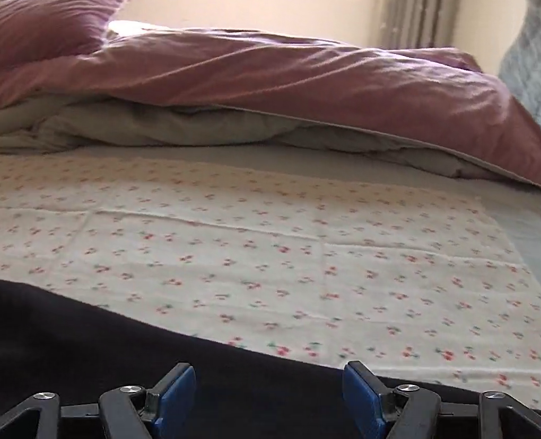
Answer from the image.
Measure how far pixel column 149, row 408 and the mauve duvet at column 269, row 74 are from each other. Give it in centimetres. 65.6 cm.
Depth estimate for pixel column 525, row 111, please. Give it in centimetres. 74.0 cm.
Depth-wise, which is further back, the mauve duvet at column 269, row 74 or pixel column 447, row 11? Pixel column 447, row 11.
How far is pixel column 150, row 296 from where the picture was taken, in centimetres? 34.8 cm.
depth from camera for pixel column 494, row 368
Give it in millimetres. 302 mm.
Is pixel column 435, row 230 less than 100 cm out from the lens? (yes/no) Yes.
